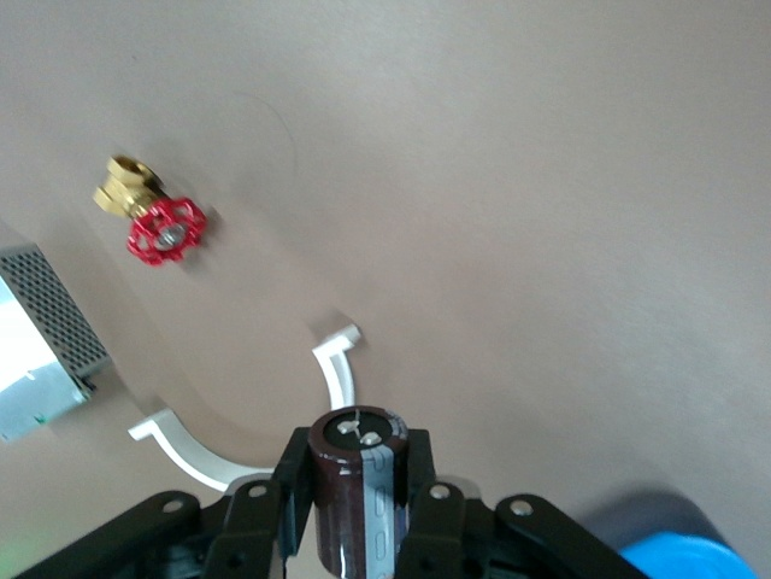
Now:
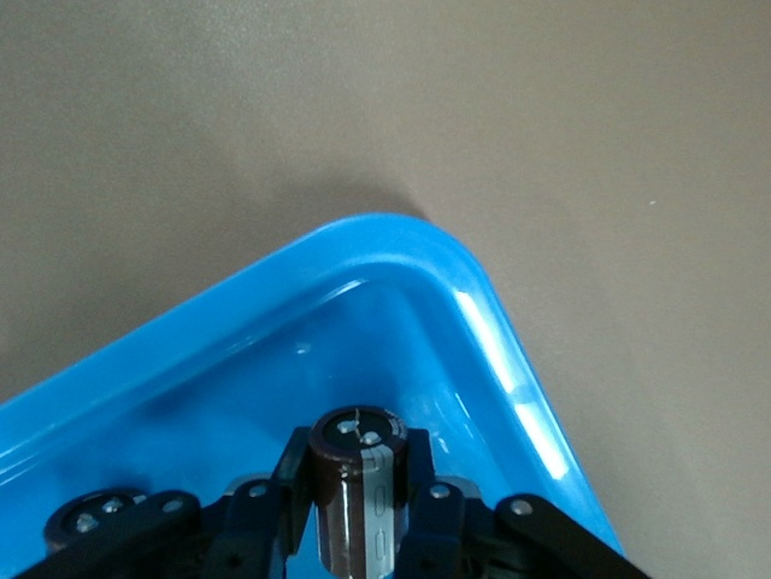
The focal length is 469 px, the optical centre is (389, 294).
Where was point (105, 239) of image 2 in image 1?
hidden
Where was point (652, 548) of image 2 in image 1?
out of view
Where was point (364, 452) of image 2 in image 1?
moved
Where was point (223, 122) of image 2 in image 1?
[586, 472]
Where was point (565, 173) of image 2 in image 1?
out of view
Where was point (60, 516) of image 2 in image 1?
out of view
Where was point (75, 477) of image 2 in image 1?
out of view
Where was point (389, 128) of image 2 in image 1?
[671, 468]
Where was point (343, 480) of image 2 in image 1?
moved
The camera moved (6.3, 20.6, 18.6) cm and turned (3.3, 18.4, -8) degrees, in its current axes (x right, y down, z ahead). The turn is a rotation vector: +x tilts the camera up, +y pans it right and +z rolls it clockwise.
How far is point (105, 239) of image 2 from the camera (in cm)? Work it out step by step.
Match in image 1: hidden, so can't triangulate
Depth by eye ~ 15.1 cm
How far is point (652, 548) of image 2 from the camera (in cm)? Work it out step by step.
Match in image 1: out of view, so can't triangulate
Depth by eye ~ 19.5 cm
